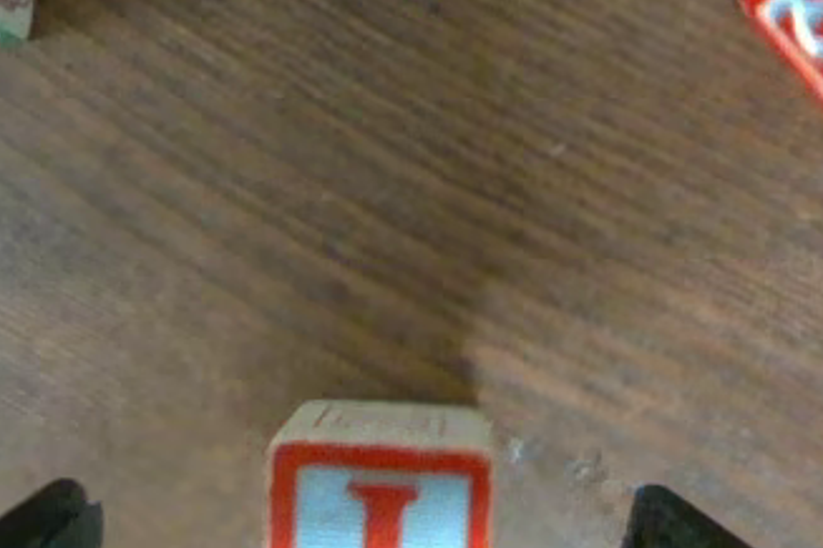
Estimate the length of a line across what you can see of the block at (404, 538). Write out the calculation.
Actual size ≈ 2.9 cm
Opposite edges: (270, 531), (489, 543)
Apparent size = √((489 − 270)² + (543 − 531)²) = 219 px
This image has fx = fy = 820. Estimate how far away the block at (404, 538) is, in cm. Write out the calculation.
Depth = focal length × actual size / apparent size = 820 × 2.9 / 219 = 10.9 cm
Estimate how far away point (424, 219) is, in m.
0.14
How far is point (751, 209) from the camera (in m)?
0.14
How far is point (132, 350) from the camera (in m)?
0.14
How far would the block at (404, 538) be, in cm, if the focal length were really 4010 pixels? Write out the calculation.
Depth = focal length × actual size / apparent size = 4010 × 2.9 / 219 = 53.1 cm
